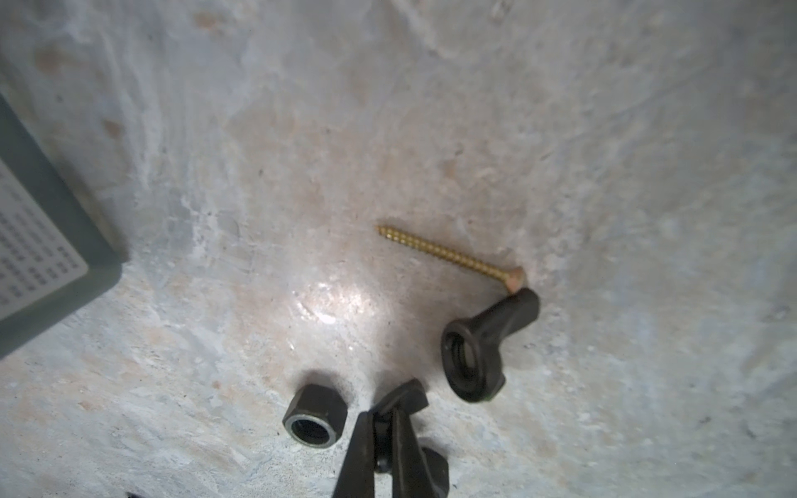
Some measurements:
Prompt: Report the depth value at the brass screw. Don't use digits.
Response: Three inches

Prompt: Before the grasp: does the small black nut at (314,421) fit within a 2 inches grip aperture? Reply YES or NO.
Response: YES

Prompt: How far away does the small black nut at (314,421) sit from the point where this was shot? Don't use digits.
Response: Four inches

